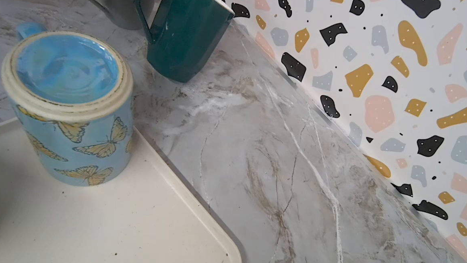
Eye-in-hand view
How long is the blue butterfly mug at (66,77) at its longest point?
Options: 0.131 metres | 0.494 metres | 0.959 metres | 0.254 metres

0.131 metres

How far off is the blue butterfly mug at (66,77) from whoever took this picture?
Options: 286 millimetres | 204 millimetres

204 millimetres

